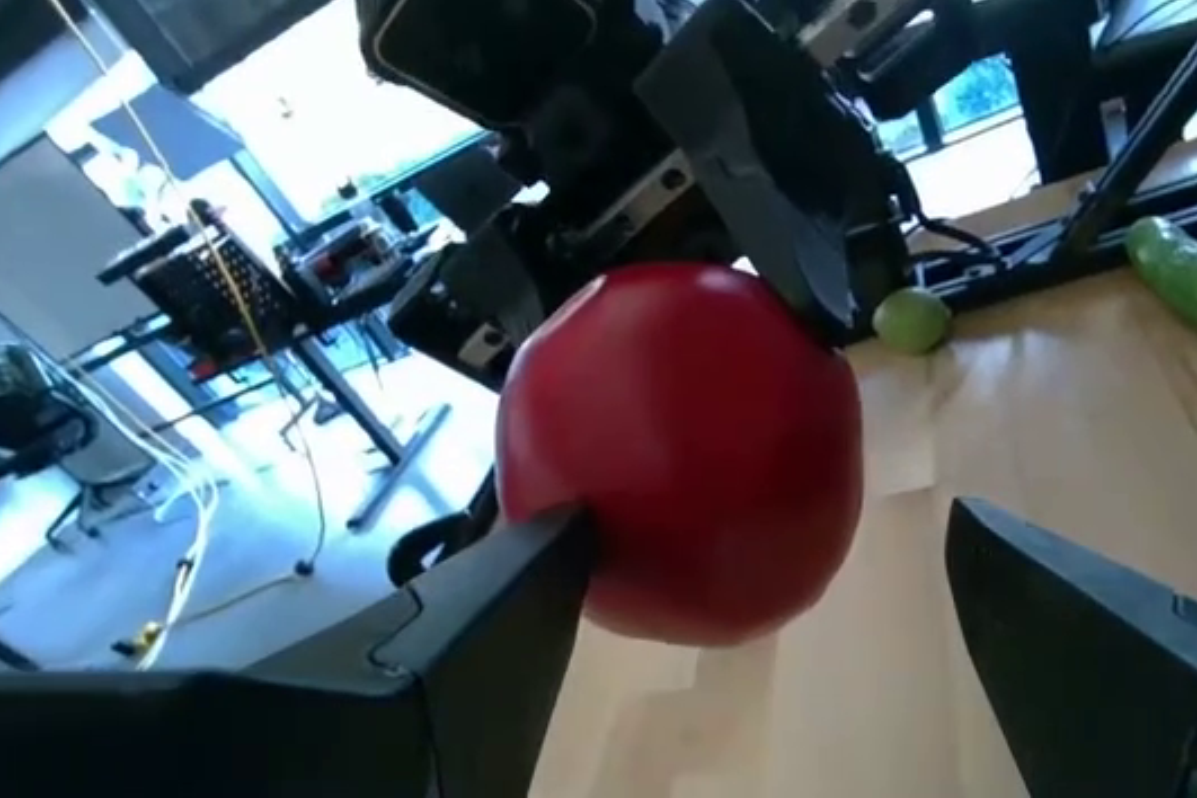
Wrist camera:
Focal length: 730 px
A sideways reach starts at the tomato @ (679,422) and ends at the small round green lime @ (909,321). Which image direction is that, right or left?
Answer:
right
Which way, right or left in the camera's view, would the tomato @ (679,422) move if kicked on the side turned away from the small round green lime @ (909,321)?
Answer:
right
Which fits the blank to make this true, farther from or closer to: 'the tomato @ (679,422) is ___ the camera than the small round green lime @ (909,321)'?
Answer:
closer to
